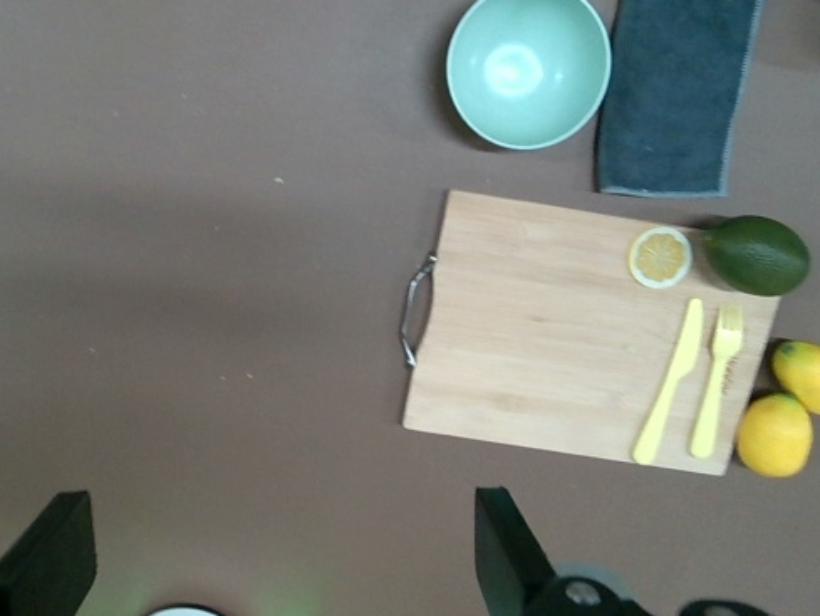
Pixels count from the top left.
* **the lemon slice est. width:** 2 in.
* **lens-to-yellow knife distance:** 24 in.
